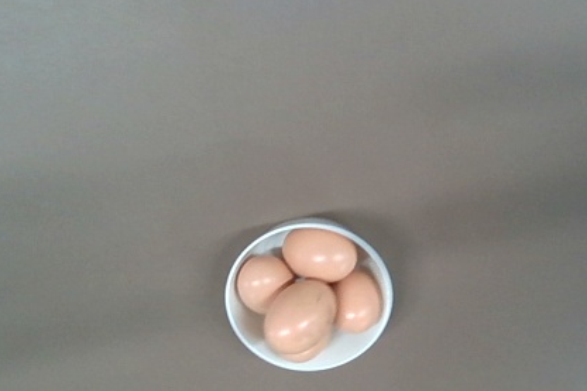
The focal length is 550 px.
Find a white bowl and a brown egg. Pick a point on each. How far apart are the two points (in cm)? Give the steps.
White bowl: pixel (346, 346), depth ≈ 41.3 cm
Brown egg: pixel (323, 254), depth ≈ 37.9 cm
Difference in the image plane ≈ 7.0 cm
Depth difference = 41.3 - 37.9 = 3.4 cm
Straight-line distance = √(difference in the image plane² + depth difference²) = √(7.0² + 3.4²) = 7.8 cm
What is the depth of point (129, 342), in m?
0.461
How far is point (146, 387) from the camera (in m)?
0.481
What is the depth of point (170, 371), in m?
0.475
